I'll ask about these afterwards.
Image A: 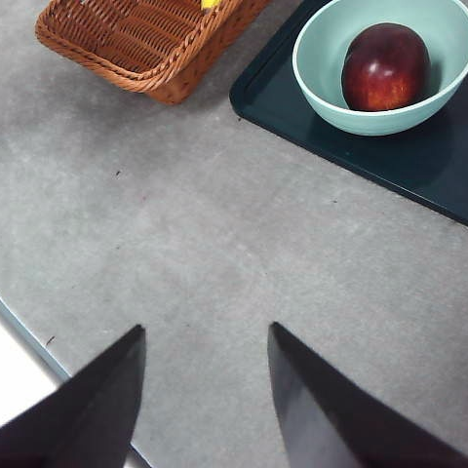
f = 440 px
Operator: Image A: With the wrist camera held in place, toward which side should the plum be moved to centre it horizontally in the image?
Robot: Left
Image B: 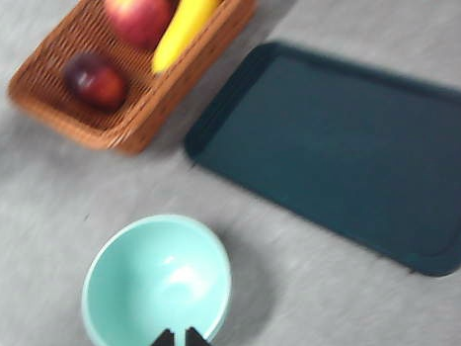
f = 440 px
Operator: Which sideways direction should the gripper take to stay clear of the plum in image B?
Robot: Right
